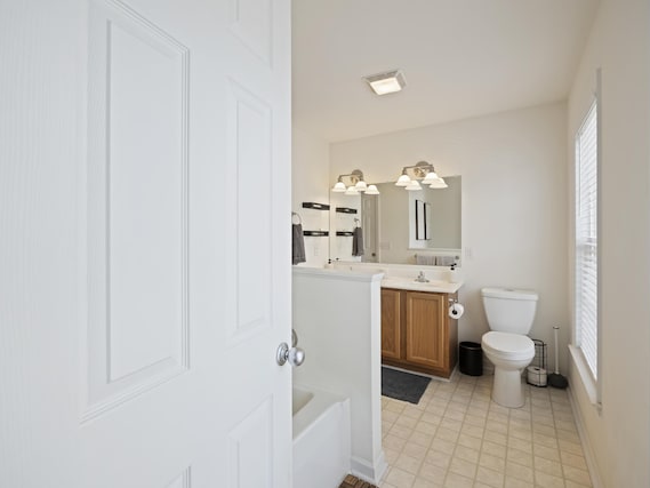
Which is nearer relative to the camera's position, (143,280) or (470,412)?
(143,280)

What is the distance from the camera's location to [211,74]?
2.22ft

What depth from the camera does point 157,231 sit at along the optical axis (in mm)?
562

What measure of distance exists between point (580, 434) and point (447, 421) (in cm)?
80

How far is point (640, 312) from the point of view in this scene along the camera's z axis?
114 centimetres

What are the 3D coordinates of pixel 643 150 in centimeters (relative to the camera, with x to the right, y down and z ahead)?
(106, -31, 112)

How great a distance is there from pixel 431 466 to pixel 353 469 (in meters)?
0.45

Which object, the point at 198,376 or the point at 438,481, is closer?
the point at 198,376

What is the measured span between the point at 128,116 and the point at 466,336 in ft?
11.4

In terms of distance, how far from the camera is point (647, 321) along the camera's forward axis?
3.53 ft

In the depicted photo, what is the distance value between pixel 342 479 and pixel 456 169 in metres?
2.82

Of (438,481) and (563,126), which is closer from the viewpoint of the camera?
(438,481)

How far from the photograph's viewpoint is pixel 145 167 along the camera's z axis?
0.54 metres

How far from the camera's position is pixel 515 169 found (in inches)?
121

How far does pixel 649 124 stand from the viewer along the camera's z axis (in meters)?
1.07

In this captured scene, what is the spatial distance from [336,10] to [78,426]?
6.37ft

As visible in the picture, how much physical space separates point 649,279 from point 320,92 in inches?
90.6

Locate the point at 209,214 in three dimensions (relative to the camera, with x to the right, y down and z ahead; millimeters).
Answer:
(-239, -62, 670)

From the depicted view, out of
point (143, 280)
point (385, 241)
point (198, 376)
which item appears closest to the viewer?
point (143, 280)

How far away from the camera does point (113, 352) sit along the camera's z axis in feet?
1.62

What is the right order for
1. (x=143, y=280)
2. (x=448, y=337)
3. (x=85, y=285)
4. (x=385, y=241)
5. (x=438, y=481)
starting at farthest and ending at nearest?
(x=385, y=241) > (x=448, y=337) > (x=438, y=481) > (x=143, y=280) > (x=85, y=285)

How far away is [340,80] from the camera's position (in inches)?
95.4

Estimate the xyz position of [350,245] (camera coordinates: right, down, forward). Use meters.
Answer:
(0.30, 0.01, 4.05)
